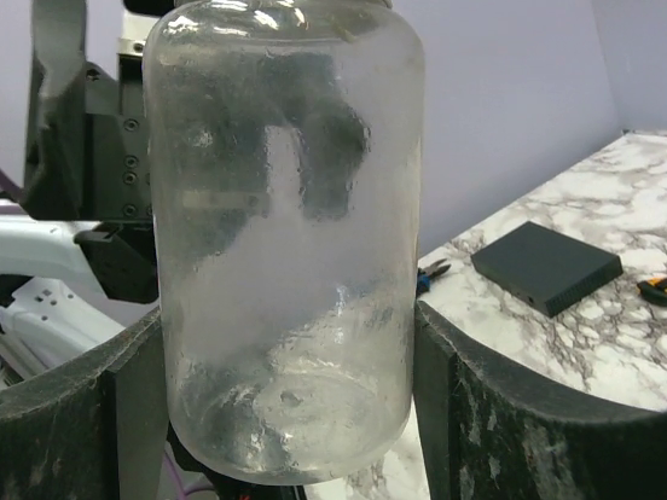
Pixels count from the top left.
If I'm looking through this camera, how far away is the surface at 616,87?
81.9 centimetres
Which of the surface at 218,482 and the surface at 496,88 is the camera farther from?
the surface at 496,88
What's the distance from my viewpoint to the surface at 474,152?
79.9 centimetres
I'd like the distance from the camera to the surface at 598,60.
81.0 centimetres
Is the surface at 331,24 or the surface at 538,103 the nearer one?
the surface at 331,24
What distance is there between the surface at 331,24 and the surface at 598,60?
88.6 centimetres
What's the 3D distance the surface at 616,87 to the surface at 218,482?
86.7 centimetres
